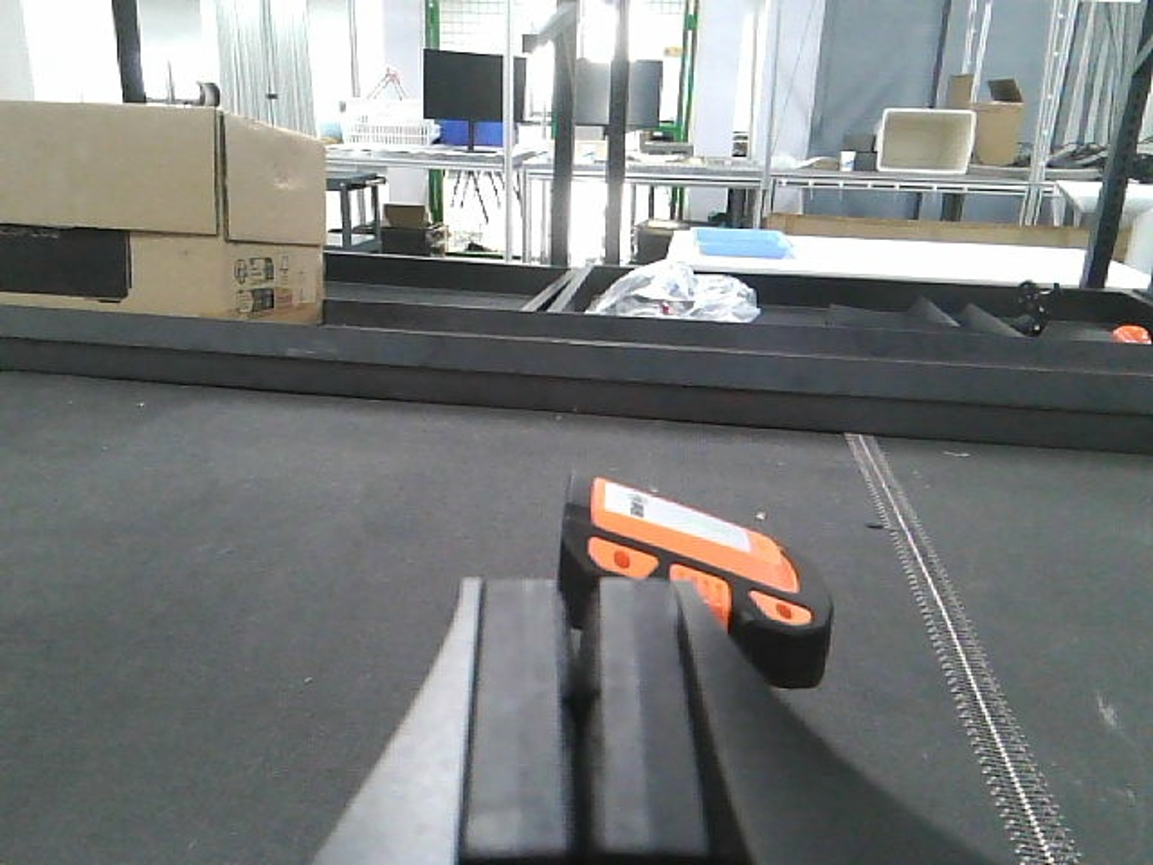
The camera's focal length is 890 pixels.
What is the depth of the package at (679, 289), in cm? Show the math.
Real size ≈ 27.5 cm
Edge pixels: (613, 286), (755, 294)
Size in pixels = √((755 − 613)² + (294 − 286)²) = 142 px
Depth = focal length × real size / size in pixels = 890 × 27.5 / 142 = 172.4 cm
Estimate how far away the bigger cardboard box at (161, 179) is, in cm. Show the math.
Real size ≈ 22.2 cm
Edge pixels: (157, 312), (164, 106)
Size in pixels = √((164 − 157)² + (312 − 106)²) = 206 px
Depth = focal length × real size / size in pixels = 890 × 22.2 / 206 = 95.9 cm
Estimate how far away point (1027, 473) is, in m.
0.827
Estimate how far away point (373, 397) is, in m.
0.987
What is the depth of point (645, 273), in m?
1.719
